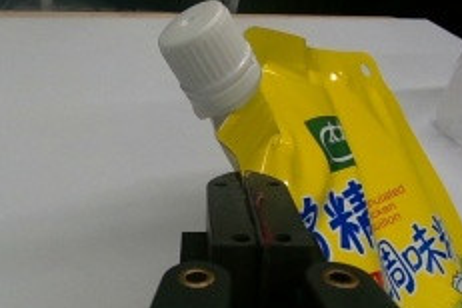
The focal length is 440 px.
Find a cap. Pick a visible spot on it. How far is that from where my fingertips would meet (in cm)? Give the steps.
Where the fingertips would meet: at (237, 213), depth ≈ 11.4 cm
Cap: at (209, 57), depth ≈ 11.9 cm
Forward = object depth − fingertip depth = 11.9 − 11.4 = 0.5 cm
Right of the fingertips ≈ -0.7 cm
Down from the fingertips ≈ -4.3 cm
Total distance = √(forward² + right² + down²) = √(0.5² + (-0.7)² + (-4.3)²) = 4.4 cm
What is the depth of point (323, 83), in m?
0.175
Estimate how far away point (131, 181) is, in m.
0.264
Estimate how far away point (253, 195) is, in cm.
10.4
